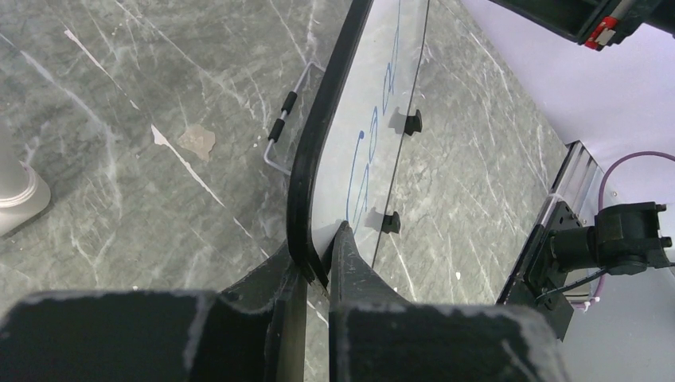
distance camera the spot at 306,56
430 mm
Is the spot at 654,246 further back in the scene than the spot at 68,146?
yep
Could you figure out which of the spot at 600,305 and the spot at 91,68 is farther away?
the spot at 600,305
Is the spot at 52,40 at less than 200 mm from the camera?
nope
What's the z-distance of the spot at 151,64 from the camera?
336 mm
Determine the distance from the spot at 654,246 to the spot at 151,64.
616 mm
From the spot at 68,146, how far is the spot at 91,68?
79 mm
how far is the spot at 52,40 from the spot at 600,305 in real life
828 mm
